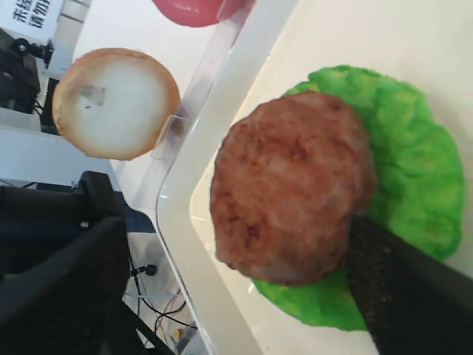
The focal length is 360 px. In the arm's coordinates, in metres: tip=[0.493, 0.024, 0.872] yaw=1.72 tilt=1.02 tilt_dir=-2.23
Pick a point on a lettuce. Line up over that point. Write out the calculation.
Lettuce: at (410, 186)
Going straight down, the gripper lands at: (277, 243)
Error right in the picture ≈ 0.036 m
Error up in the picture ≈ 0.022 m
Picture right, in the arm's axes = (cos(yaw), sin(yaw)) = (cos(1.72), sin(1.72)) = (-0.149, 0.989)
Picture up, in the arm's axes = (-sin(yaw), cos(yaw)) = (-0.989, -0.149)
Move = error right · picture right + error up · picture up = 0.036 · (-0.149, 0.989) + 0.022 · (-0.989, -0.149) = (-0.027, 0.032) m
New position = tip + move = (0.493, 0.024) + (-0.027, 0.032) = (0.466, 0.056) m
Length of the move = √((-0.027)² + 0.032²) = 0.042 m
Lined up before moving (within 0.02 m)? 0.042 ≥ 0.02, so no
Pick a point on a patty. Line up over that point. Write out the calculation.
Patty: at (292, 186)
Going straight down, the gripper lands at: (277, 243)
Error right in the picture ≈ 0.007 m
Error up in the picture ≈ 0.021 m
Picture right, in the arm's axes = (cos(yaw), sin(yaw)) = (cos(1.72), sin(1.72)) = (-0.149, 0.989)
Picture up, in the arm's axes = (-sin(yaw), cos(yaw)) = (-0.989, -0.149)
Move = error right · picture right + error up · picture up = 0.007 · (-0.149, 0.989) + 0.021 · (-0.989, -0.149) = (-0.022, 0.004) m
New position = tip + move = (0.493, 0.024) + (-0.022, 0.004) = (0.471, 0.028) m
Length of the move = √((-0.022)² + 0.004²) = 0.022 m
Lined up before moving (within 0.02 m)? 0.022 ≥ 0.02, so no
